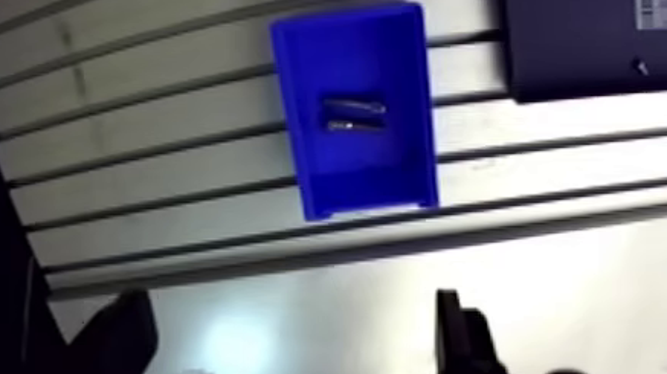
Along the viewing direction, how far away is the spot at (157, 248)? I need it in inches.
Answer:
Roughly 21.4 inches from the viewpoint.
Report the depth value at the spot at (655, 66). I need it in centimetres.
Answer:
Around 43.3 centimetres.
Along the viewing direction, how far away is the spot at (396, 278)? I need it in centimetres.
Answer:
Roughly 52.7 centimetres.
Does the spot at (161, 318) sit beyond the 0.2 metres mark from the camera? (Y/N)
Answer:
Y
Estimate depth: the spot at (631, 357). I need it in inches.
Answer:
Somewhere near 21.5 inches.
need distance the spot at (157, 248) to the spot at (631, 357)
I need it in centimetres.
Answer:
roughly 50.1 centimetres
